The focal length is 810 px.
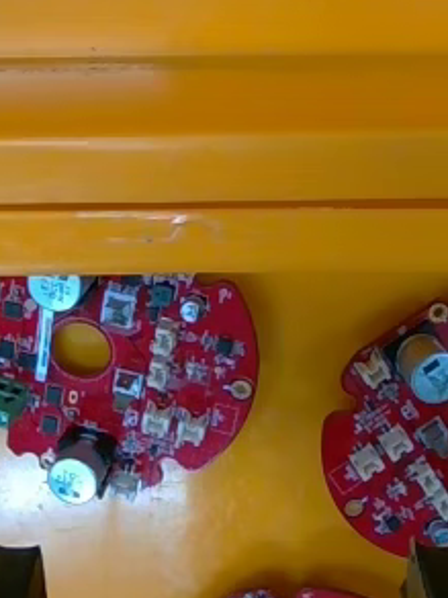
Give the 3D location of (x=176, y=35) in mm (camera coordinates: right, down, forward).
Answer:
(-13, -72, 214)

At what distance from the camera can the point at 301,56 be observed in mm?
216

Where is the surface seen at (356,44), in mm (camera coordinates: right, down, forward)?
(37, -70, 215)

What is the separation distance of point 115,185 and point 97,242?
14 mm

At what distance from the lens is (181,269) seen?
17.6 centimetres

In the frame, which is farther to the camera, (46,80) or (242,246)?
(46,80)

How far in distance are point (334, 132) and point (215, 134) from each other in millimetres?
25

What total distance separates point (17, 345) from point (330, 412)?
0.099 meters

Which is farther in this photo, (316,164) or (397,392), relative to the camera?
(397,392)

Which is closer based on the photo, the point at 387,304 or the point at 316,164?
the point at 316,164

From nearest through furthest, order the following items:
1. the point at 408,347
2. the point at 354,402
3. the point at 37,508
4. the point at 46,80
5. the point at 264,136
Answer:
the point at 264,136 → the point at 46,80 → the point at 408,347 → the point at 354,402 → the point at 37,508

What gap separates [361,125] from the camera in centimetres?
16.6

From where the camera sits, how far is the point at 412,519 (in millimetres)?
271

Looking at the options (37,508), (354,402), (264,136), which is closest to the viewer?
(264,136)

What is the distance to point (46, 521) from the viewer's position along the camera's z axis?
0.288m

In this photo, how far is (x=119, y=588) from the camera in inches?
11.86

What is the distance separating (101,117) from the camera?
174 millimetres

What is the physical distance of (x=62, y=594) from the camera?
0.993 ft

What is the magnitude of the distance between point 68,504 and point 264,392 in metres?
0.080

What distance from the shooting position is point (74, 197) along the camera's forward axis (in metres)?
0.169

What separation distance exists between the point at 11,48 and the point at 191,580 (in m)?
0.193

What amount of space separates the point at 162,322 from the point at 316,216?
8.2 centimetres

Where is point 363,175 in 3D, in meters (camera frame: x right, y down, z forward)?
(0.029, -0.026, 0.167)
